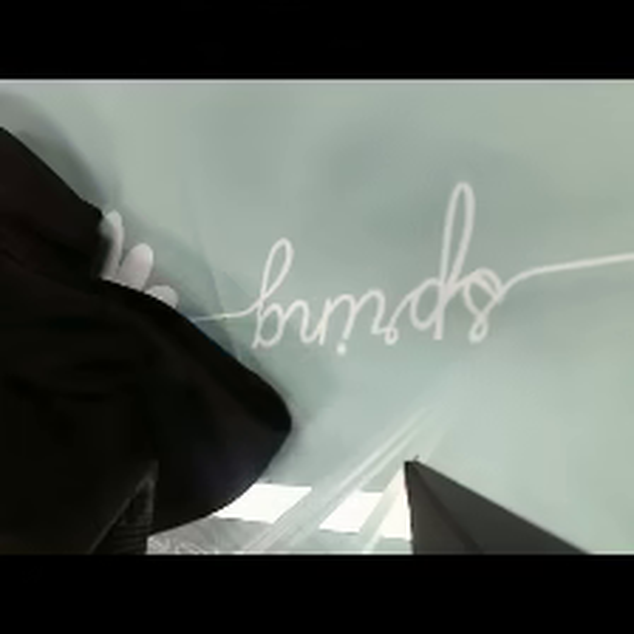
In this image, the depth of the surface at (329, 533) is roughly 272 millimeters.
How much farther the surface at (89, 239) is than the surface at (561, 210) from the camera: 118 millimeters.
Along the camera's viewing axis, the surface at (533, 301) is 187 millimeters out.
